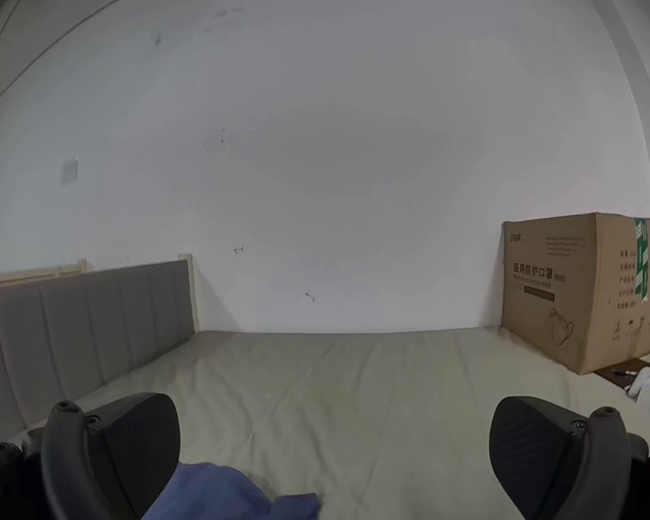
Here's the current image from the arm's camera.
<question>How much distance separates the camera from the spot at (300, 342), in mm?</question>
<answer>1119 millimeters.</answer>
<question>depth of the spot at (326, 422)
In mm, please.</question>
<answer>569 millimeters.</answer>
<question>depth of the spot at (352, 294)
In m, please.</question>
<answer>1.246 meters.</answer>
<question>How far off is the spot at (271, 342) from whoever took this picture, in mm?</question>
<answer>1135 millimeters.</answer>
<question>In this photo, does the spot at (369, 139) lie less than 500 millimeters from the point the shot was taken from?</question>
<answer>No.</answer>
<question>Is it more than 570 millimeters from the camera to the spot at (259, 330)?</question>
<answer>Yes.</answer>
